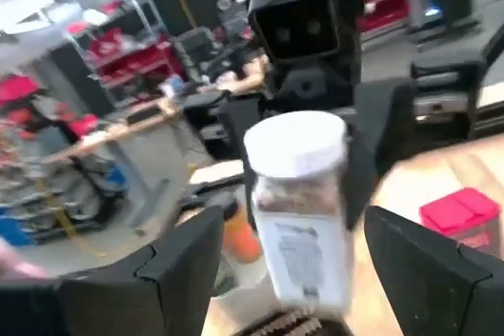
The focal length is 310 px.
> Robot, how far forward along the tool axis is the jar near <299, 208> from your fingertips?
Approx. 25 millimeters.
